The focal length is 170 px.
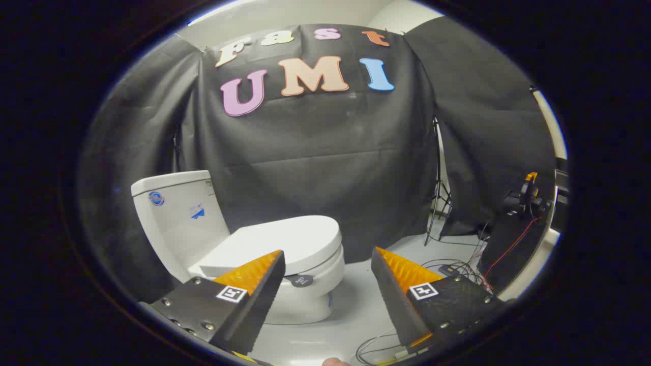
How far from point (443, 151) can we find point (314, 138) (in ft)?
2.676

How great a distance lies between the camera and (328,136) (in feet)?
2.590

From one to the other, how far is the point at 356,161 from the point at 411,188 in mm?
379

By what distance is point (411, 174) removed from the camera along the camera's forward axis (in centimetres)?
85.2

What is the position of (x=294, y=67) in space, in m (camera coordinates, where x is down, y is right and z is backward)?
(-0.797, -0.201, -0.686)

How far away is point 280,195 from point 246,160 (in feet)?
0.948

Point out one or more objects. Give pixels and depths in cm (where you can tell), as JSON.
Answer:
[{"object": "boxy tank", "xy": [175, 218]}, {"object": "thin light stand", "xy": [437, 195], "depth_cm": 92.3}, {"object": "toilet", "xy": [305, 300]}, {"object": "pale floor", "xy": [356, 305], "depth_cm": 56.3}, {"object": "small dark round tag", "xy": [302, 280]}]

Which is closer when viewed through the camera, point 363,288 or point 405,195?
point 363,288

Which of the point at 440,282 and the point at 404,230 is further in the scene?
the point at 404,230

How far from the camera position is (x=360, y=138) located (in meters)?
0.792

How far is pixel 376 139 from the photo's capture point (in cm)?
78.6

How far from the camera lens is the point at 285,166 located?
80.3cm

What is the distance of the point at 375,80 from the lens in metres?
0.721

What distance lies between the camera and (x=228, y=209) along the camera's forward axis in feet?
2.742

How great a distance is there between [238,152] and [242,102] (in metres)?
0.356

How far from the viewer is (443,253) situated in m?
0.817

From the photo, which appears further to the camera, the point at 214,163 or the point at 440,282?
the point at 214,163

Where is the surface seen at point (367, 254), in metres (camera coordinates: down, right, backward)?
(0.461, 0.231, -0.942)
